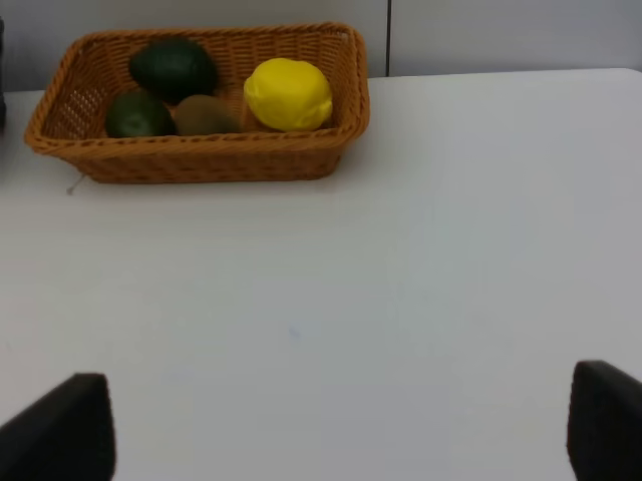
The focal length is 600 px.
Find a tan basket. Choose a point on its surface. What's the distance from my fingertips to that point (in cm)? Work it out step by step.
Where the fingertips would meet: at (342, 400), depth ~ 12.0 cm
Tan basket: at (202, 159), depth ~ 52.9 cm
Forward = object depth - fingertip depth = 52.9 - 12.0 = 40.9 cm
Right of the fingertips ~ -10.6 cm
Down from the fingertips ~ -10.5 cm
Total distance = sqrt(forward**2 + right**2 + down**2) = sqrt(40.9**2 + (-10.6)**2 + (-10.5)**2) = 43.5 cm
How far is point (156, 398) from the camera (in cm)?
41.8
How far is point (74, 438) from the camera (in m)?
0.104
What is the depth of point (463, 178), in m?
0.553
